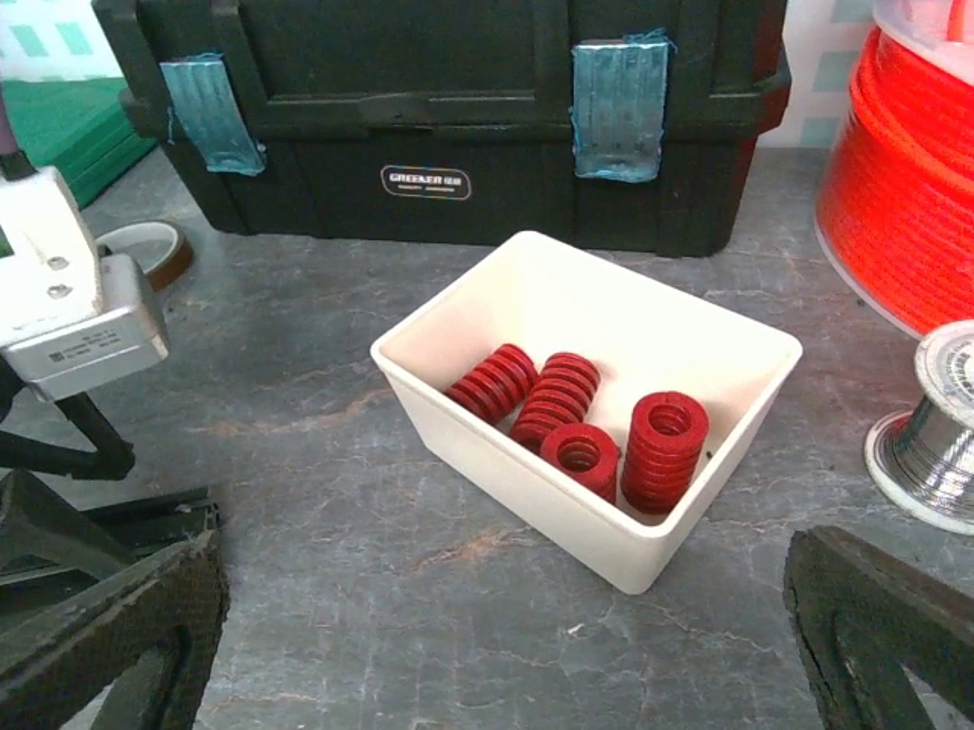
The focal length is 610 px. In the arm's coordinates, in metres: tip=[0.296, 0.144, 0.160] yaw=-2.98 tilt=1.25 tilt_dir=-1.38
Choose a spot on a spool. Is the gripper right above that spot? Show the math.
Spool: pixel (921, 447)
Where the gripper would land: below the picture
Offset right in the picture ≈ 0.171 m
Offset up in the picture ≈ 0.110 m
Picture right, in the arm's axes = (cos(yaw), sin(yaw)) = (cos(-2.98), sin(-2.98)) = (-0.987, -0.161)
Picture up, in the arm's axes = (-sin(yaw), cos(yaw)) = (0.161, -0.987)
Move = offset right * picture right + offset up * picture up = 0.171 * (-0.987, -0.161) + 0.110 * (0.161, -0.987) = (-0.151, -0.136) m
Target = tip + move = (0.296, 0.144) + (-0.151, -0.136) = (0.145, 0.008) m
Distance to move = sqrt((-0.151)^2 + (-0.136)^2) = 0.203 m
Lined up (within 0.02 m)? 0.203 >= 0.02, so no
